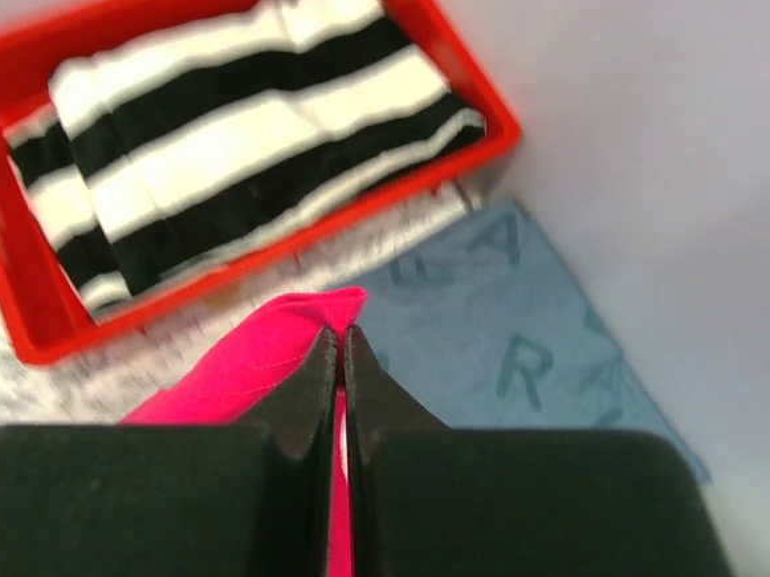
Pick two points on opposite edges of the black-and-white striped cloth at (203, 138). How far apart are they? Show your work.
Real size ≈ 38.9 cm
Edges: (32, 208), (421, 50)
Size in pixels = sqrt((421 - 32)^2 + (208 - 50)^2) = 420 px
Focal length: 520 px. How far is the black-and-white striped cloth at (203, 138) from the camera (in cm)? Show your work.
Distance from the camera = focal length * real size / size in pixels = 520 * 38.9 / 420 = 48.2 cm
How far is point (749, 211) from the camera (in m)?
0.300
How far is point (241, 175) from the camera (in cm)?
45.0
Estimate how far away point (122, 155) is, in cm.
44.6
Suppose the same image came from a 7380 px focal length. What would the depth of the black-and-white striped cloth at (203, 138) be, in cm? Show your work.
Distance from the camera = focal length * real size / size in pixels = 7380 * 38.9 / 420 = 683.5 cm
